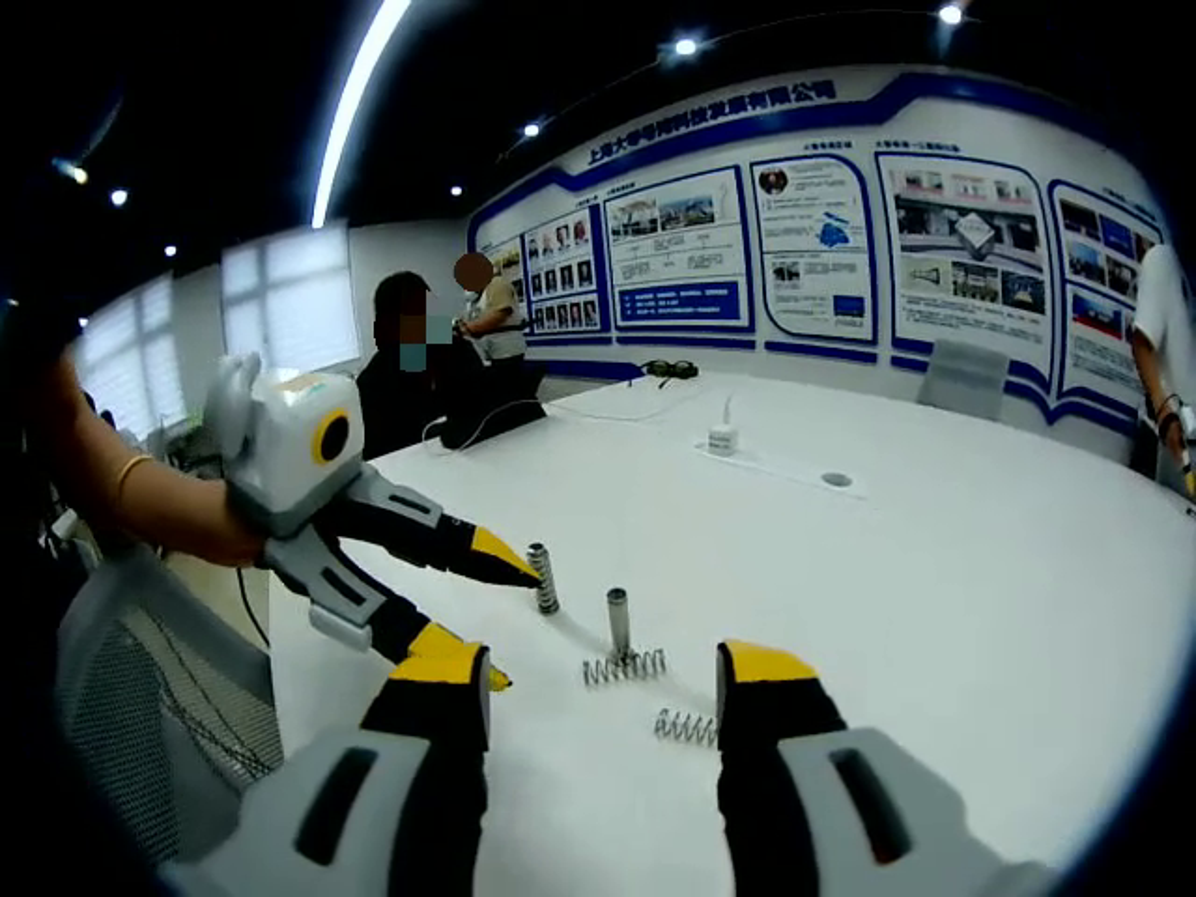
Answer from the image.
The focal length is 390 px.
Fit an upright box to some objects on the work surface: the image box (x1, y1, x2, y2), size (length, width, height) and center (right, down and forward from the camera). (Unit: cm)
metal cylinder: [607, 587, 632, 660]; [1.1, 0.9, 5.8]; [1.3, 11.0, 21.9] cm

